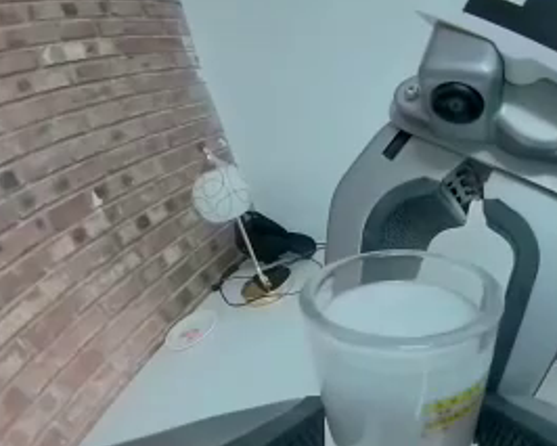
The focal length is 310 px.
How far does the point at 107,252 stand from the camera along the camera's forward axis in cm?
81.3

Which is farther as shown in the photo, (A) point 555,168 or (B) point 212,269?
(B) point 212,269

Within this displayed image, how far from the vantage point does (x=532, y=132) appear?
71 mm

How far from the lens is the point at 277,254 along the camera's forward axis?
102.9 cm

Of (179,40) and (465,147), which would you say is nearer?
(465,147)

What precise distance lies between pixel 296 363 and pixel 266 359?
0.077 meters

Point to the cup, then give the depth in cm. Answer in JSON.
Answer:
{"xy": [400, 375], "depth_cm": 7.2}

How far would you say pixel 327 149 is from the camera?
3.443 feet

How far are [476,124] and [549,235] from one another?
4.4 centimetres

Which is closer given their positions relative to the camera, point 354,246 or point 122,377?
point 354,246

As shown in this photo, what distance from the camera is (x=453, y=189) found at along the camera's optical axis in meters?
0.110

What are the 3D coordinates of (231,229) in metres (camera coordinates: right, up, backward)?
(-0.166, -0.022, -1.176)

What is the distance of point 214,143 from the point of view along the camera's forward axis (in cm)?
116.6

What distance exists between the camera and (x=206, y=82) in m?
1.157

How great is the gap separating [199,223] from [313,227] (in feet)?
1.303

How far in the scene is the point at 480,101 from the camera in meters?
0.077

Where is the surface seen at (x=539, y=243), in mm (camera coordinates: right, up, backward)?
(81, -6, -76)

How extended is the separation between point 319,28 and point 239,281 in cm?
81.8
